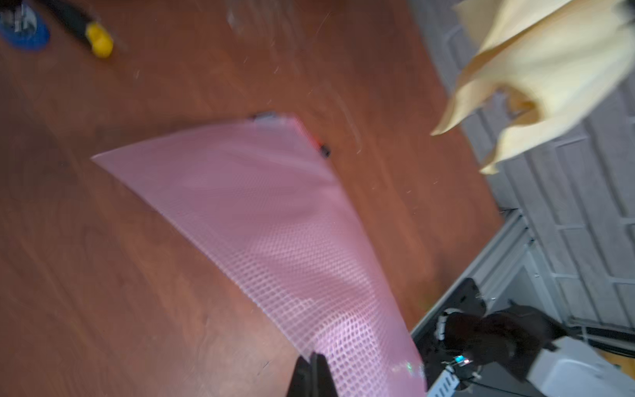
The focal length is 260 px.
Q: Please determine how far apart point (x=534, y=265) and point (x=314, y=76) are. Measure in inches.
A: 23.4
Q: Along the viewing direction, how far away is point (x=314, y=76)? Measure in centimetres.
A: 40.2
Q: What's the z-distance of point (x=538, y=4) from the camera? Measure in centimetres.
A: 18.6
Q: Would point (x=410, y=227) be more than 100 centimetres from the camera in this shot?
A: no
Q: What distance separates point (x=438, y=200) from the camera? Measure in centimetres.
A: 47.3
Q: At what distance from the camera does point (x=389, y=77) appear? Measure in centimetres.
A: 46.3
